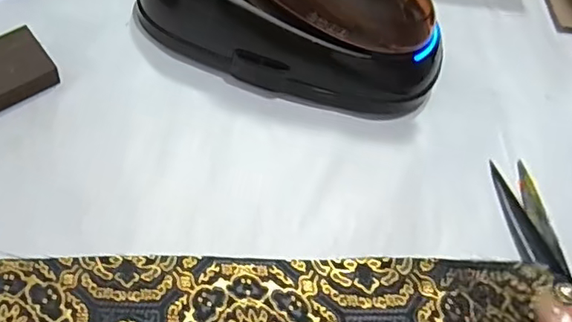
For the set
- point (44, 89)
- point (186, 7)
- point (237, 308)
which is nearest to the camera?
point (237, 308)

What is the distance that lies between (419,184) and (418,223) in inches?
1.55

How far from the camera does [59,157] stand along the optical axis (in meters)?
0.448

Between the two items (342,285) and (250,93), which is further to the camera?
(250,93)

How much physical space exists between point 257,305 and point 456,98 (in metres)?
0.406

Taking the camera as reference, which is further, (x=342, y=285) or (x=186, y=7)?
(x=186, y=7)

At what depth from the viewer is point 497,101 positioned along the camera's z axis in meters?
0.581

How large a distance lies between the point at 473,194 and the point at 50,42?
1.373 ft

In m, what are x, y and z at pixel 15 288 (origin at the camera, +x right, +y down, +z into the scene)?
(-0.106, 0.051, 0.199)

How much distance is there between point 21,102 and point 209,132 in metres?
0.181

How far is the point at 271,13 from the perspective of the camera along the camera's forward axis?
0.480 metres

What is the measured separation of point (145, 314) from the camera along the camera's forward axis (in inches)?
8.13

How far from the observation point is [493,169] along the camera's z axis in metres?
0.535

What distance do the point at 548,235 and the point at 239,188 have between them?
245 mm

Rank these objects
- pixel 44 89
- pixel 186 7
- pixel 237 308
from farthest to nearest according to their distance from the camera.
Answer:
1. pixel 186 7
2. pixel 44 89
3. pixel 237 308

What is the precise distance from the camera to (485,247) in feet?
1.601

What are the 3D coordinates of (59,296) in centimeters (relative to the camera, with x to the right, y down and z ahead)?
(-8.8, 5.3, 20.1)

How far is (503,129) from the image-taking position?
563mm

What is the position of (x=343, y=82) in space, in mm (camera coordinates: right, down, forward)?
(50, -76, 524)

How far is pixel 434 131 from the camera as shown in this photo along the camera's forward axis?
54.4 centimetres

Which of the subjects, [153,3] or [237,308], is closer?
[237,308]

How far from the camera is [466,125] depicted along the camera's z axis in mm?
555

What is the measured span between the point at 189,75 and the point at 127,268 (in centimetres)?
34.3
